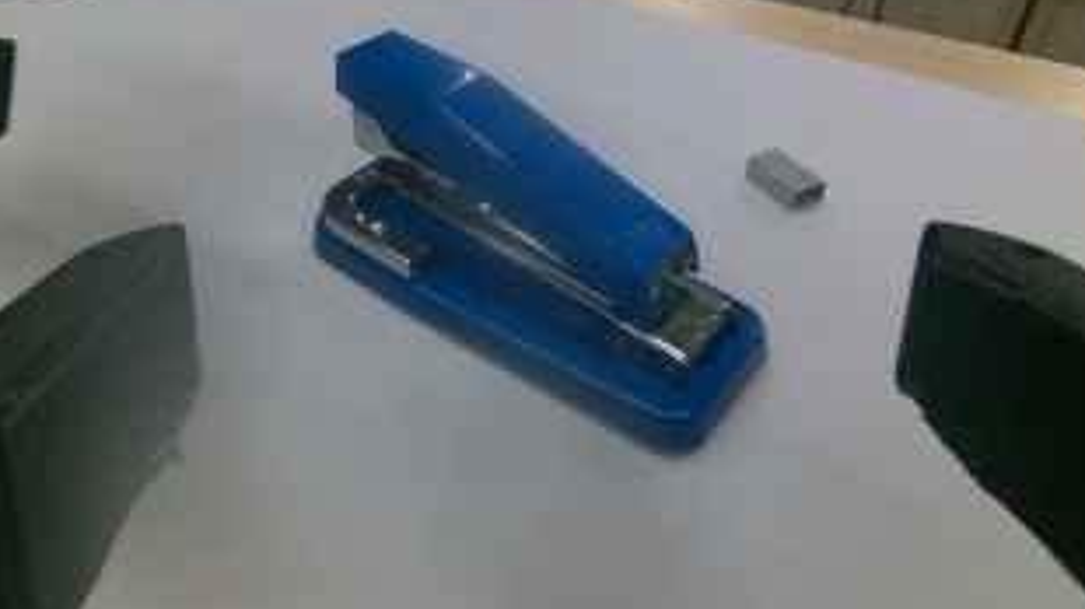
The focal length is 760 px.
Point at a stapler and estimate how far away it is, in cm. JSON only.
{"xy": [488, 225], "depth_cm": 20.6}
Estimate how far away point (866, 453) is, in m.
0.172
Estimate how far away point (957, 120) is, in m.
0.286
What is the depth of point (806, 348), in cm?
19.9
